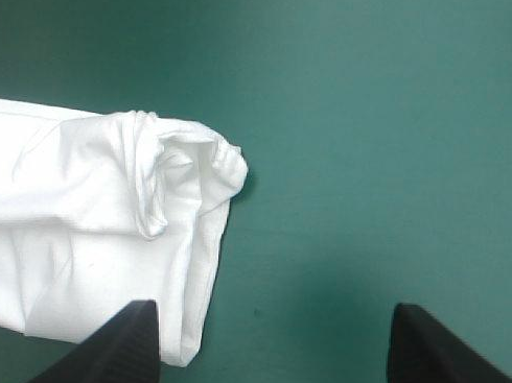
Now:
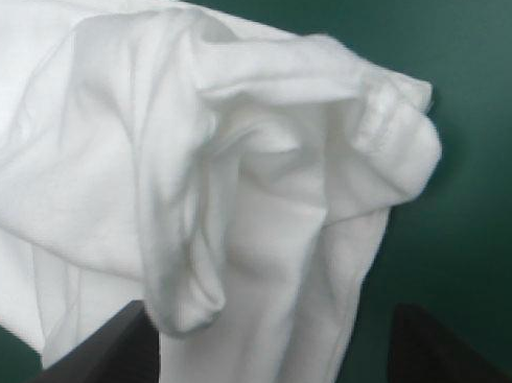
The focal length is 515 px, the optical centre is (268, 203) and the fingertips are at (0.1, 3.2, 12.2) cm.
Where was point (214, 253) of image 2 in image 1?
[160, 204]
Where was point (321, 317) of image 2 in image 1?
[201, 261]
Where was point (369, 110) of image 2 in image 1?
[218, 149]
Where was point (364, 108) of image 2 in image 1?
[216, 148]
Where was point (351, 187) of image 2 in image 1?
[210, 194]
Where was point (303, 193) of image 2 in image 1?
[190, 193]
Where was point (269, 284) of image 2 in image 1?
[177, 235]
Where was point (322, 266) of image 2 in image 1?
[199, 235]
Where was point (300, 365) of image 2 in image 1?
[193, 285]
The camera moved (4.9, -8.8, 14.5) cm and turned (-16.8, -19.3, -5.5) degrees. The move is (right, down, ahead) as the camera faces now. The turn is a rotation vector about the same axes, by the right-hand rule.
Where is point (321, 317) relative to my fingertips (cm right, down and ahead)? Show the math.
In image 1: (201, 261)
Lens distortion: small
With the camera's turn undone = (201, 261) rotated by (16.8, 19.3, 5.5) degrees = (380, 109)
Shift in y = 109 - 317 = -208 px
Pixels from centre = 109 - 203 = -94 px
Depth = (focal length * move down - pixels from centre * move ahead) / shift = (515 * (-8.8) - (-94) * 14.5) / (-208) = (-4532 - (-1363)) / (-208) = -3169 / (-208) = 15.2 cm
Right of the camera = (x - centre x) * depth / focal length = (321 - 268) * 15.2 / 515 = 1.6 cm
Down from the camera = (y - centre y) * depth / focal length = (317 - 203) * 15.2 / 515 = 3.4 cm
From the fingertips = (right, down, depth) - fingertips = (1.6, 3.4, 15.2) - (0.1, 3.2, 12.2) = (1.5, 0.2, 3.0) cm
Would the fingertips close on that exact spot? no
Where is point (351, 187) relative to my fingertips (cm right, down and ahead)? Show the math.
In image 1: (210, 194)
Lens distortion: small
With the camera's turn undone = (210, 194) rotated by (16.8, 19.3, 5.5) degrees = (397, 37)
Shift in y = 37 - 187 = -150 px
Pixels from centre = 37 - 203 = -166 px
Depth = (focal length * move down - pixels from centre * move ahead) / shift = (515 * (-8.8) - (-166) * 14.5) / (-150) = (-4532 - (-2407)) / (-150) = -2125 / (-150) = 14.2 cm
Right of the camera = (x - centre x) * depth / focal length = (351 - 268) * 14.2 / 515 = 2.3 cm
Down from the camera = (y - centre y) * depth / focal length = (187 - 203) * 14.2 / 515 = -0.4 cm
From the fingertips = (right, down, depth) - fingertips = (2.3, -0.4, 14.2) - (0.1, 3.2, 12.2) = (2.2, -3.6, 2.0) cm
Would the fingertips close on that exact spot? no
